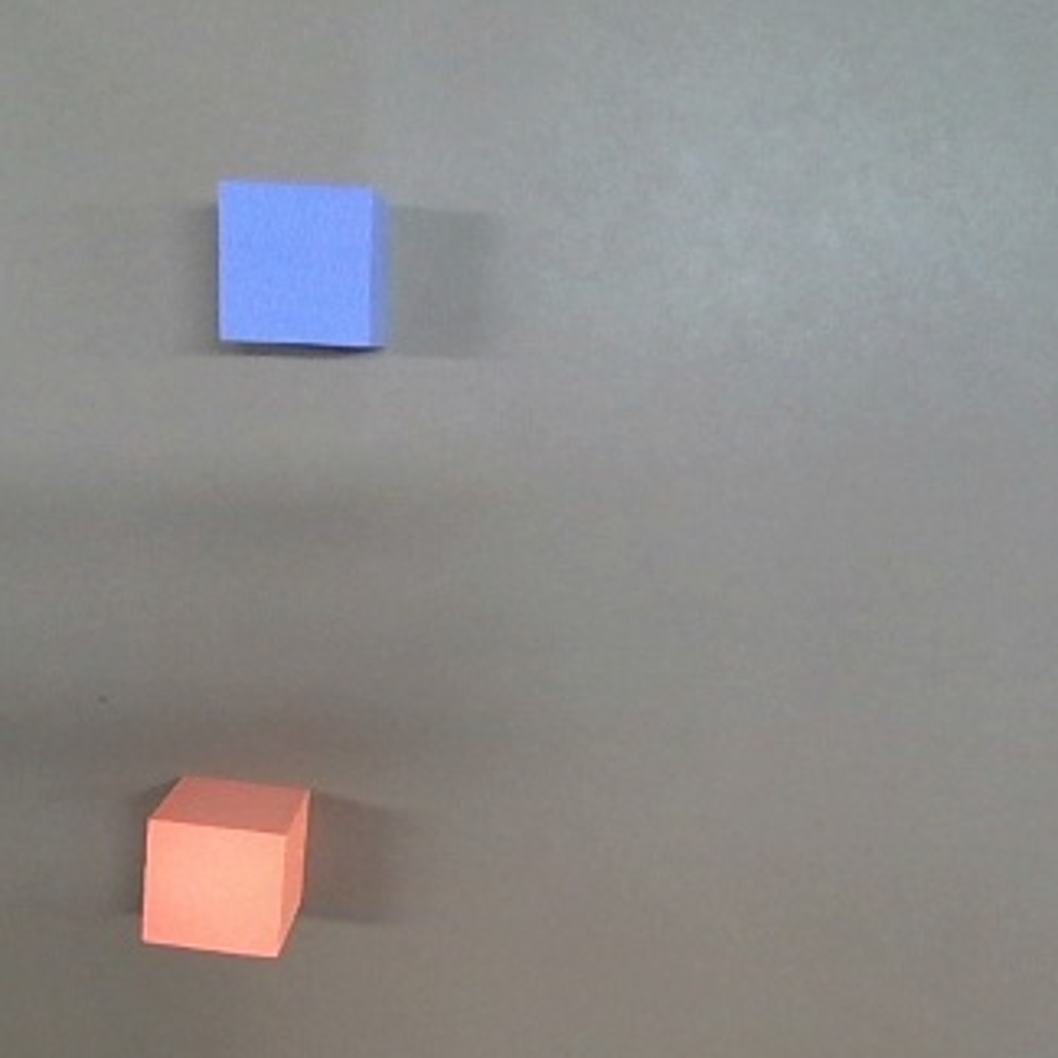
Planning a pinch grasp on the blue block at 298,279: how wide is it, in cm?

6.3cm

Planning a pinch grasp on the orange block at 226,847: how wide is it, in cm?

6.7cm

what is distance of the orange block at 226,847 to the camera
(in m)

0.551m

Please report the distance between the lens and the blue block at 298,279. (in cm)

48.9cm

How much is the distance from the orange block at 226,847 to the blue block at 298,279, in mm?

241mm

